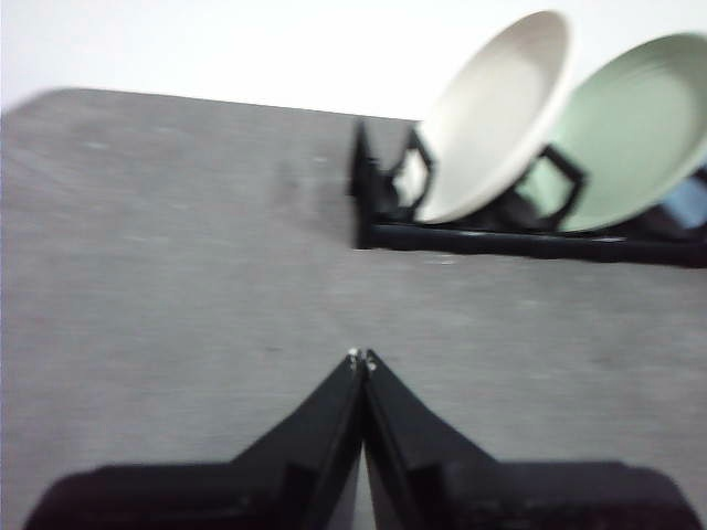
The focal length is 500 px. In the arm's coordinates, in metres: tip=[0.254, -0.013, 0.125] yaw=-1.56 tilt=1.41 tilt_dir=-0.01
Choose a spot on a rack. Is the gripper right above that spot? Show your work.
Rack: pixel (519, 236)
Going straight down, the gripper lands: below the picture
Offset right in the picture ~ 0.156 m
Offset up in the picture ~ 0.301 m
Picture right, in the arm's axes = (cos(yaw), sin(yaw)) = (cos(-1.56), sin(-1.56)) = (0.011, -1.000)
Picture up, in the arm's axes = (-sin(yaw), cos(yaw)) = (1.000, 0.011)
Move = offset right * picture right + offset up * picture up = 0.156 * (0.011, -1.000) + 0.301 * (1.000, 0.011) = (0.303, -0.153) m
New position = tip + move = (0.254, -0.013) + (0.303, -0.153) = (0.557, -0.166) m
Length of the move = sqrt(0.303**2 + (-0.153)**2) = 0.339 m
Lined up (within 0.02 m)? 0.339 >= 0.02, so no
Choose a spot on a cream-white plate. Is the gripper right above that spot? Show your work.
Cream-white plate: pixel (497, 116)
Going straight down, the gripper lands: below the picture
Offset right in the picture ~ 0.122 m
Offset up in the picture ~ 0.353 m
Picture right, in the arm's axes = (cos(yaw), sin(yaw)) = (cos(-1.56), sin(-1.56)) = (0.011, -1.000)
Picture up, in the arm's axes = (-sin(yaw), cos(yaw)) = (1.000, 0.011)
Move = offset right * picture right + offset up * picture up = 0.122 * (0.011, -1.000) + 0.353 * (1.000, 0.011) = (0.354, -0.118) m
New position = tip + move = (0.254, -0.013) + (0.354, -0.118) = (0.608, -0.131) m
Length of the move = sqrt(0.354**2 + (-0.118)**2) = 0.373 m
Lined up (within 0.02 m)? 0.373 >= 0.02, so no
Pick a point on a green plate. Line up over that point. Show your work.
Green plate: pixel (635, 133)
Going straight down, the gripper lands: below the picture
Offset right in the picture ~ 0.251 m
Offset up in the picture ~ 0.356 m
Picture right, in the arm's axes = (cos(yaw), sin(yaw)) = (cos(-1.56), sin(-1.56)) = (0.011, -1.000)
Picture up, in the arm's axes = (-sin(yaw), cos(yaw)) = (1.000, 0.011)
Move = offset right * picture right + offset up * picture up = 0.251 * (0.011, -1.000) + 0.356 * (1.000, 0.011) = (0.359, -0.247) m
New position = tip + move = (0.254, -0.013) + (0.359, -0.247) = (0.613, -0.260) m
Length of the move = sqrt(0.359**2 + (-0.247)**2) = 0.436 m
Already lined up (within 0.02 m)? 0.436 >= 0.02, so no
